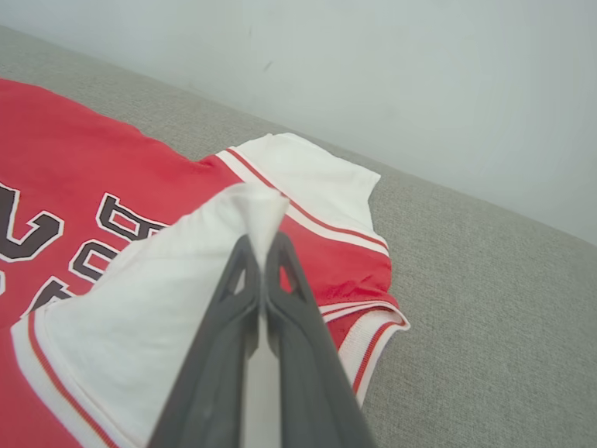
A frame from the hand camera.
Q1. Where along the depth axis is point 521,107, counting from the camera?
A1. 476 mm.

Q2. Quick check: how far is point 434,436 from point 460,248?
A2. 168 mm.

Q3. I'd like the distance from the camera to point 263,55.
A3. 531 mm.

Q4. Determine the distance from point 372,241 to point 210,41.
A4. 415 mm.

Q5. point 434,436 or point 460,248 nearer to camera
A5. Point 434,436.

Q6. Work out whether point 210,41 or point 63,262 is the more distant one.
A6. Point 210,41.

